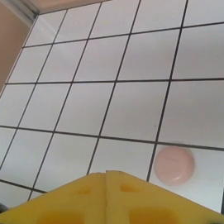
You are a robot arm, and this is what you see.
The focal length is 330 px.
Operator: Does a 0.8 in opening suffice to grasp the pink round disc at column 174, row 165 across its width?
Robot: No.
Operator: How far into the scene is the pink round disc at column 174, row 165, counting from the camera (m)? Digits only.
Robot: 0.40
